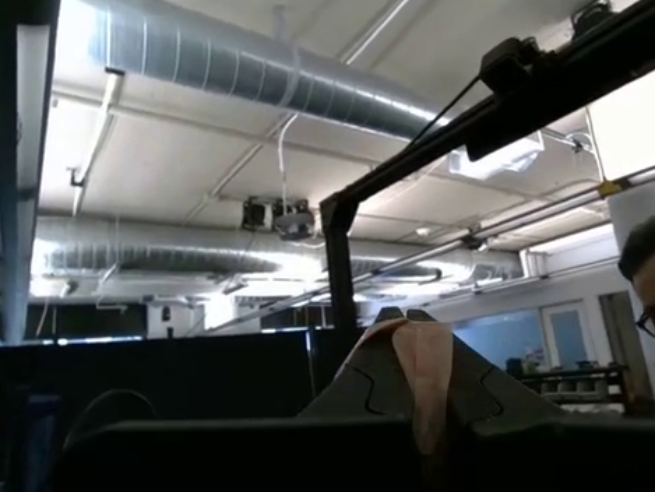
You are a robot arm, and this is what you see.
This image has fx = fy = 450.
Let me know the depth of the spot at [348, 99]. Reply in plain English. The range from the camera to the spot at [348, 99] is 2.12 metres.
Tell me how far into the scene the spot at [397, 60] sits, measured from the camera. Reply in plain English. In this image, the depth of the spot at [397, 60] is roughly 2.48 metres.
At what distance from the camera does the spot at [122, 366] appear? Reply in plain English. The spot at [122, 366] lies at roughly 2.19 metres from the camera.
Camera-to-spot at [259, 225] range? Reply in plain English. Along the camera's viewing axis, the spot at [259, 225] is 4.17 metres out.
